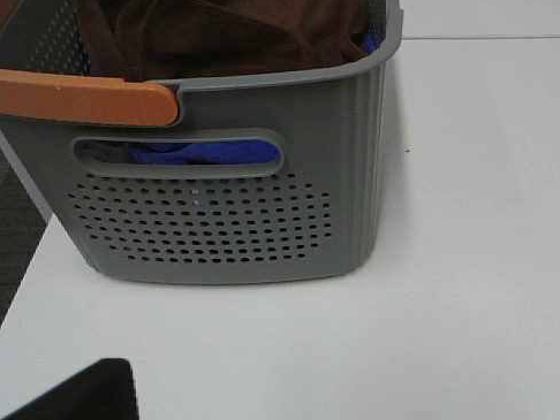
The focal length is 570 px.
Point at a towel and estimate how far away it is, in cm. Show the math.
Position in the image: (218, 30)
Opposite edges: (82, 39), (361, 39)
Span in pixels = 361 − 82 = 279 px
True span ≈ 24.0 cm
Distance from the camera = focal length × true span / span in pixels = 570 × 24.0 / 279 = 49.0 cm
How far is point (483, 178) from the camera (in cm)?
53.1
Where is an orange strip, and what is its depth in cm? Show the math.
Position in the image: (85, 97)
Opposite edges: (86, 123), (90, 76)
Span in pixels = √((90 − 86)² + (123 − 76)²) = 47 px
True span ≈ 2.5 cm
Distance from the camera = focal length × true span / span in pixels = 570 × 2.5 / 47 = 30.3 cm
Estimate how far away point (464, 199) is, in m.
0.51
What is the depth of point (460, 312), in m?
0.43
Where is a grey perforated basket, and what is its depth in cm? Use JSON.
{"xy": [218, 227], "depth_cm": 38.8}
